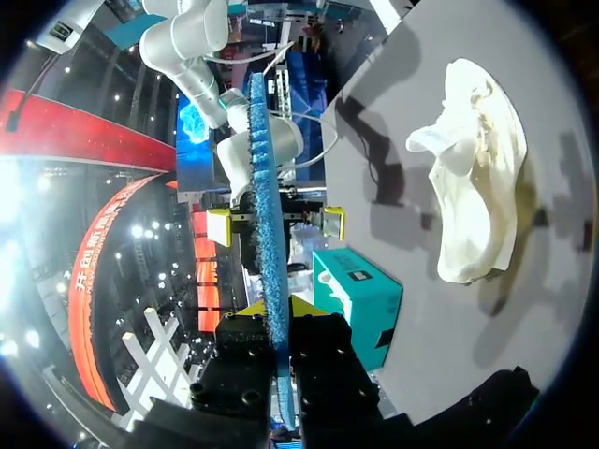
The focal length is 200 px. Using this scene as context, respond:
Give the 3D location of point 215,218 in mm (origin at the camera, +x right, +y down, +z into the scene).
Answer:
(-59, -4, 143)

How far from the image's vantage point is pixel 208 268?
5748 mm

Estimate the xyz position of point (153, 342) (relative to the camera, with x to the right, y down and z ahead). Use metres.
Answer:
(-3.440, 2.929, 3.307)

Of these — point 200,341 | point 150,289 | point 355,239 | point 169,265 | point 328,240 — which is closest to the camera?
point 355,239

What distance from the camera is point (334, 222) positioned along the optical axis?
0.573 ft

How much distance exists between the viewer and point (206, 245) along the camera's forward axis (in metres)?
5.692

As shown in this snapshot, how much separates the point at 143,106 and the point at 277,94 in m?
3.633

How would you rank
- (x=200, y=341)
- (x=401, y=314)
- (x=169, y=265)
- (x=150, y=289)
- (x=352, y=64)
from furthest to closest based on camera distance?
(x=200, y=341) > (x=169, y=265) > (x=150, y=289) > (x=352, y=64) > (x=401, y=314)

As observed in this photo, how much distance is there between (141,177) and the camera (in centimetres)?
358.4

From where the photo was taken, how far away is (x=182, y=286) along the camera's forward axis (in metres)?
5.214

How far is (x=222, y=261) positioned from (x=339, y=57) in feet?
19.355

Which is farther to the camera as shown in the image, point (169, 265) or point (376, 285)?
point (169, 265)

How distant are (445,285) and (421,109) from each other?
1.088ft

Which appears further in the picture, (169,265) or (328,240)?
(169,265)

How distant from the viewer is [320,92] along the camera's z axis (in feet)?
7.142

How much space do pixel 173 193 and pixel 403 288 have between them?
6037mm

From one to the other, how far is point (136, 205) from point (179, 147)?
2.470 m

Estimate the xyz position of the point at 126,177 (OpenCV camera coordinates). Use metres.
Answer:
(-3.646, -1.026, 3.101)

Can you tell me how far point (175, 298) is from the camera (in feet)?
15.753

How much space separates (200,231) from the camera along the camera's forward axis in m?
5.578

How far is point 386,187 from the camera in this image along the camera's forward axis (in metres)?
0.457

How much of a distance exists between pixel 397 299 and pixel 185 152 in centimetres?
282.0

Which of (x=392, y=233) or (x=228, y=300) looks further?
(x=228, y=300)
